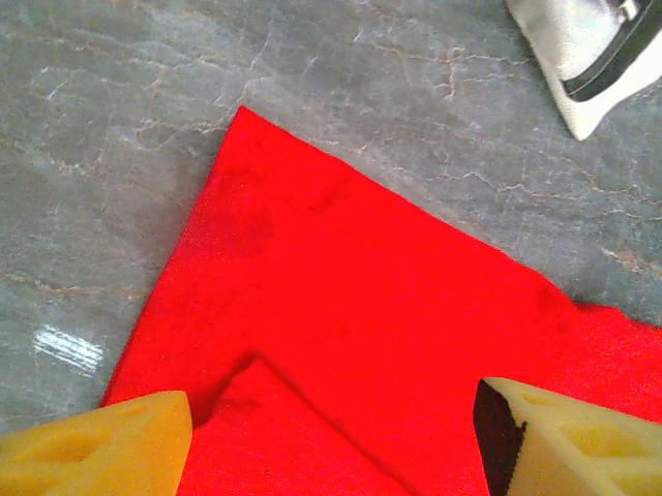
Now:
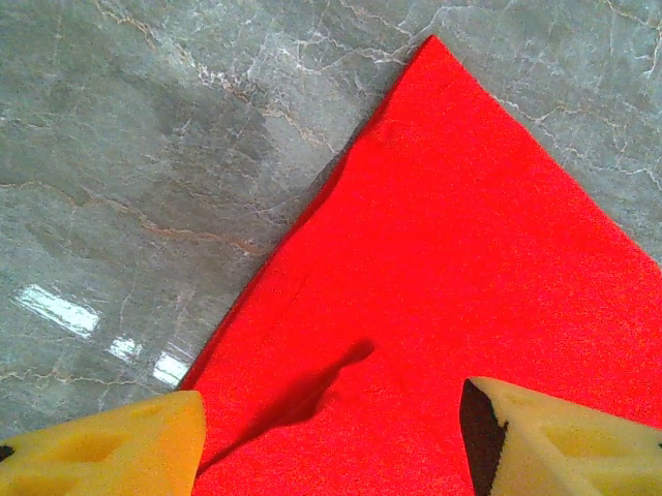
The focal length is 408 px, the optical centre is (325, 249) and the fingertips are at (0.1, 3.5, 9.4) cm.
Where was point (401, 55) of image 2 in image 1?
[223, 123]
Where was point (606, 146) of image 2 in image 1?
[430, 160]
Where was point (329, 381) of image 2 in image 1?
[222, 390]
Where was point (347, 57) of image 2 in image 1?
[177, 133]
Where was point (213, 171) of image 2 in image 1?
[87, 238]
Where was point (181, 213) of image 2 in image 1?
[68, 274]
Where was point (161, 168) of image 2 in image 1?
[45, 243]
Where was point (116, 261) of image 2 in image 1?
[22, 320]
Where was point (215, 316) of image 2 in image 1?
[114, 350]
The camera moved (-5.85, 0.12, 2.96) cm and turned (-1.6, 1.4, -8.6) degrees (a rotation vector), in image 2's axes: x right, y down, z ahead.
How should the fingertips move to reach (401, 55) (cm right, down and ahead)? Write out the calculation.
Match in image 1: (223, 123)
Lens distortion: small
Without the rotation = (223, 123) rotated by (1.6, -1.4, 8.6) degrees = (233, 95)
Shift in x = 233 − 401 = -168 px
Pixels from centre = 233 − 325 = -92 px
Depth = (focal length × move right − pixels from centre × move ahead) / shift = (408 × (-5.85) − (-92) × 2.96) / (-168) = (-2386.8 − (-272.32)) / (-168) = -2114.48 / (-168) = 12.6 cm
Right of the camera = (x − centre x) × depth / focal length = (401 − 325) × 12.6 / 408 = 2.3 cm
Down from the camera = (y − centre y) × depth / focal length = (55 − 249) × 12.6 / 408 = -6.0 cm
From the fingertips = (right, down, depth) − fingertips = (2.3, -6.0, 12.6) − (0.1, 3.5, 9.4) = (2.2, -9.5, 3.2) cm
Between the fingers? no
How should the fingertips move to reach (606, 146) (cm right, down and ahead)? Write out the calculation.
Match in image 1: (430, 160)
Lens distortion: small
Without the rotation = (430, 160) rotated by (1.6, -1.4, 8.6) degrees = (433, 165)
Shift in x = 433 − 606 = -173 px
Pixels from centre = 433 − 325 = 108 px
Depth = (focal length × move right − pixels from centre × move ahead) / shift = (408 × (-5.85) − 108 × 2.96) / (-173) = (-2386.8 − 319.68) / (-173) = -2706.48 / (-173) = 15.6 cm
Right of the camera = (x − centre x) × depth / focal length = (606 − 325) × 15.6 / 408 = 10.7 cm
Down from the camera = (y − centre y) × depth / focal length = (146 − 249) × 15.6 / 408 = -3.9 cm
From the fingertips = (right, down, depth) − fingertips = (10.7, -3.9, 15.6) − (0.1, 3.5, 9.4) = (10.6, -7.4, 6.2) cm
Between the fingers? no
